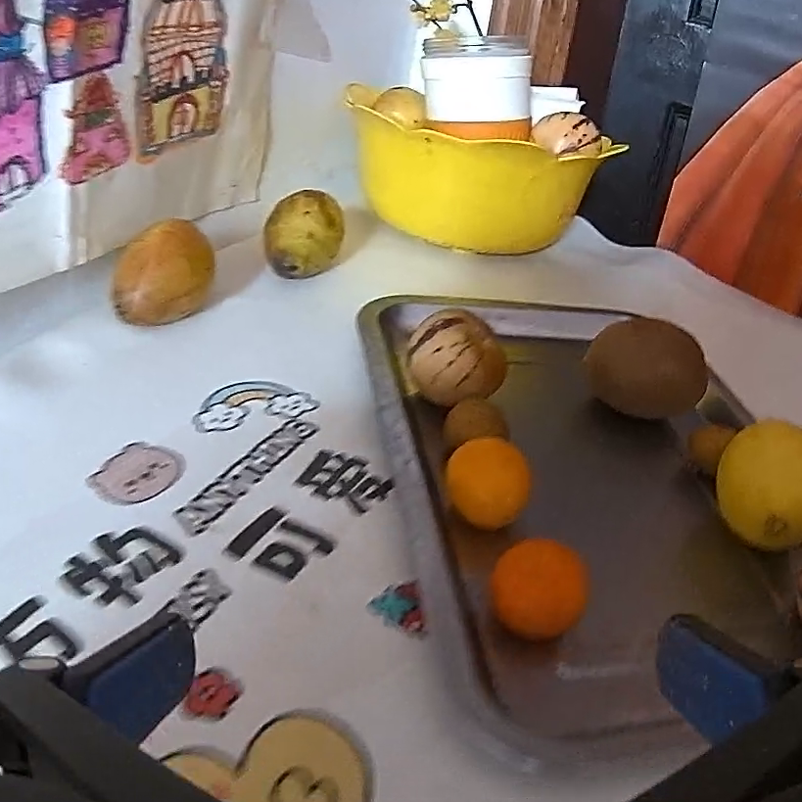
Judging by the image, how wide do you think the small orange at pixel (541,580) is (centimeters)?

3.4 cm

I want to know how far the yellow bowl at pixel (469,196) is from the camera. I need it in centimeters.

48.0 cm

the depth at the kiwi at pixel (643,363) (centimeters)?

35.6 cm

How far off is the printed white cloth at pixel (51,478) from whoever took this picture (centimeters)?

26.6 cm

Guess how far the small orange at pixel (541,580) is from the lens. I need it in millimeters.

236 mm

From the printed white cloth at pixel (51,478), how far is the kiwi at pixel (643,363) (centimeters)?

28.2 cm

